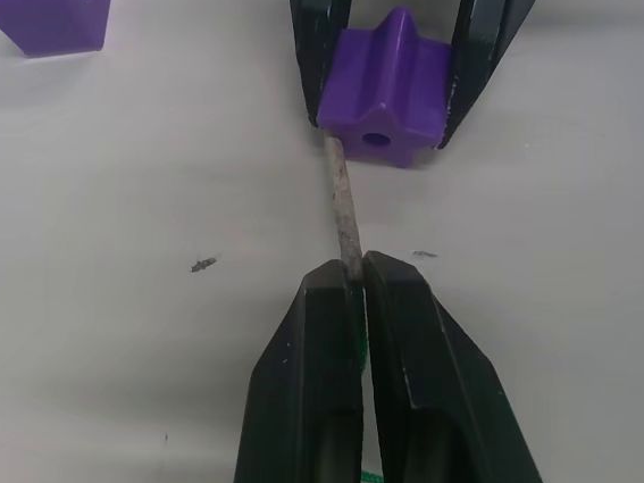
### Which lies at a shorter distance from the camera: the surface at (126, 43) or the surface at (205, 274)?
the surface at (205, 274)

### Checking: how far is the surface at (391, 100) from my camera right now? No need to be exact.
106 mm

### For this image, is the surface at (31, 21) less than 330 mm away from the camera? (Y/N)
Y

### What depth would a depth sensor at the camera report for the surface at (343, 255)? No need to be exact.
109 mm

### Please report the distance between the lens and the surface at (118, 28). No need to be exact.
159 mm

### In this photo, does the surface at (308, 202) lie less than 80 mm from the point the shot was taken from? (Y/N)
N

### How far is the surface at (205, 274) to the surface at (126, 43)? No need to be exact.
94 mm

